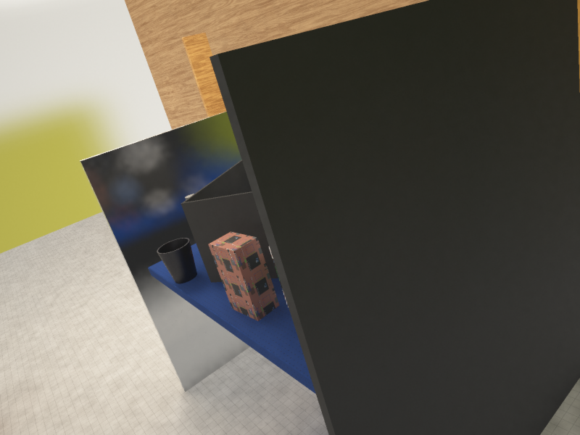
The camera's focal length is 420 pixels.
The estimated distance from the box located at [244, 275] to the cup located at [178, 259] is 13.0 inches.
The distance of point [291, 248] from point [240, 171] is about 29.7 inches.
Point [143, 258] and point [188, 220] are 23.8 inches apart.
A straight line from point [267, 261] to point [367, 110] would be 19.4 inches long.
From the lens, the box located at [244, 275] is about 32.2 inches away.
Of the cup located at [178, 259] and point [367, 110], the camera is closer to point [367, 110].
Point [240, 171] lies at roughly 50.0 inches from the camera.
Looking at point [291, 248] and point [267, 261], the one further back is point [267, 261].
